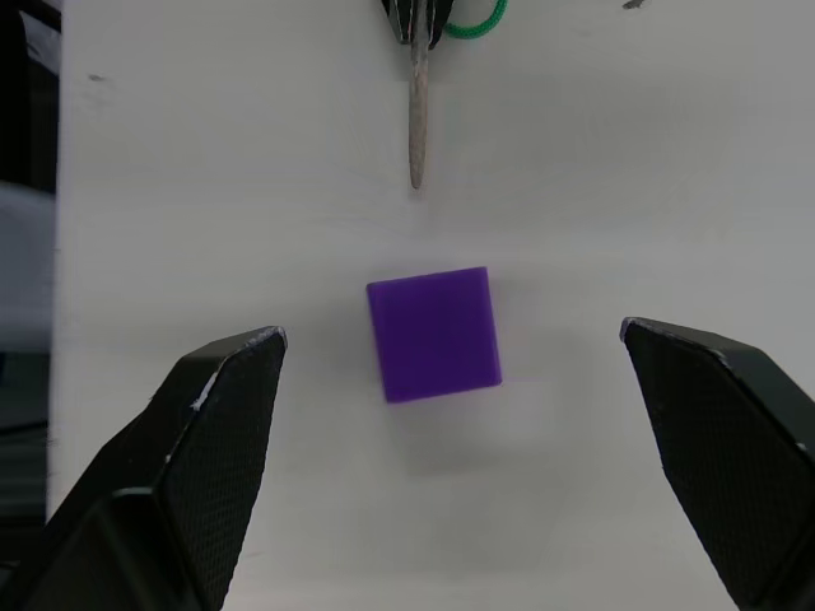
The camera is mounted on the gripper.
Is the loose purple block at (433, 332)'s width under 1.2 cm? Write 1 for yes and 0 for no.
0
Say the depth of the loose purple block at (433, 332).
4.7 in
